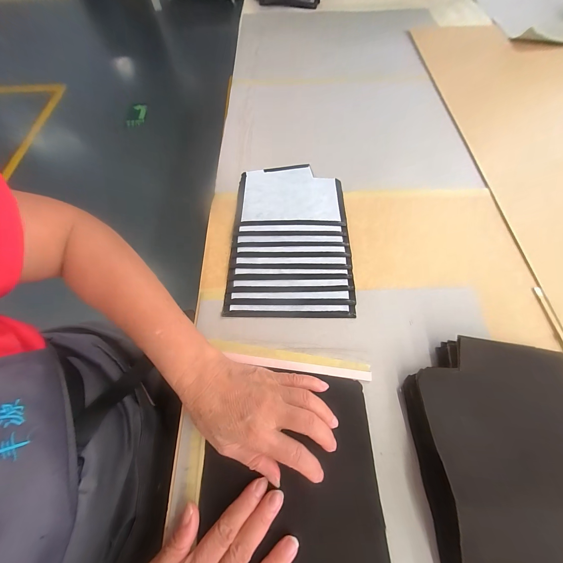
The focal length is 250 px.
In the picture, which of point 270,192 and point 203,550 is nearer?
point 203,550

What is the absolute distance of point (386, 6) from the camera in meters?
0.663

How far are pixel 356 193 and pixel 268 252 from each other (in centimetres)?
18.8

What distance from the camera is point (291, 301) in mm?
332

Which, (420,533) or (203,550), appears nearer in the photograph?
(203,550)

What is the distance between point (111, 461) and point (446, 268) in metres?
0.478

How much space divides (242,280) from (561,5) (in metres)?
0.971

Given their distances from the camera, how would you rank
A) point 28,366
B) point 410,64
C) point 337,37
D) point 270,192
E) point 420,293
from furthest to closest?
point 337,37
point 410,64
point 270,192
point 420,293
point 28,366

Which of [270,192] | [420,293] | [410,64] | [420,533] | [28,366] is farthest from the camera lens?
[410,64]

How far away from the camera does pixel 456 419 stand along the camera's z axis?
25.1cm

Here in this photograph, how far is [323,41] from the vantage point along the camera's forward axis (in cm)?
68.4

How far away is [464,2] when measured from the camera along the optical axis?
580mm

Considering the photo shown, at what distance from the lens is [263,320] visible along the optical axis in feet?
1.063

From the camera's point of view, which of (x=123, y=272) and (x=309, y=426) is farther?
(x=123, y=272)

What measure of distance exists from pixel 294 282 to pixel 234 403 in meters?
0.168

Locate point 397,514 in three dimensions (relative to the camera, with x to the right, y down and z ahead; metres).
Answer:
(0.109, 0.220, 0.236)

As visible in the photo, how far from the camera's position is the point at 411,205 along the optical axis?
1.305 feet

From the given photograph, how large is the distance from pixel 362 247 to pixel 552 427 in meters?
0.270

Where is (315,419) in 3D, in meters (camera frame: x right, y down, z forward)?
(0.032, 0.130, 0.237)

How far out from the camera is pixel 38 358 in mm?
206

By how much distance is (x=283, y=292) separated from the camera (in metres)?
0.338

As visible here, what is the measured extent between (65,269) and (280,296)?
9.23 inches

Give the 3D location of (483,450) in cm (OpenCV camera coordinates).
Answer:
(19.1, 16.0, 23.5)
